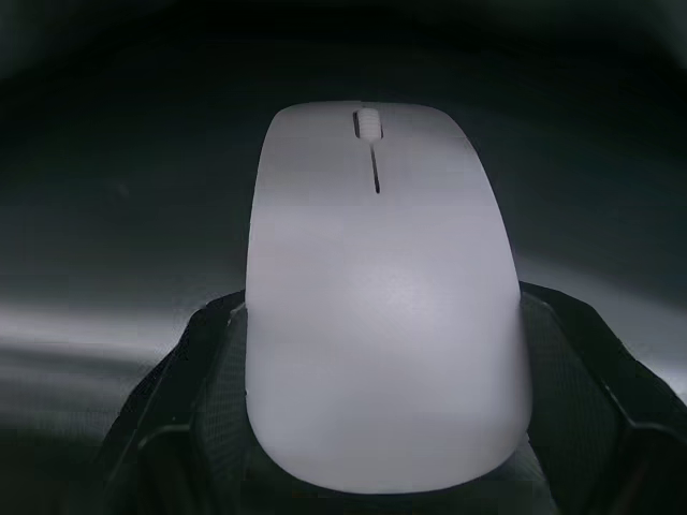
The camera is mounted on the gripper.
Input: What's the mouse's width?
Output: 5.5 cm
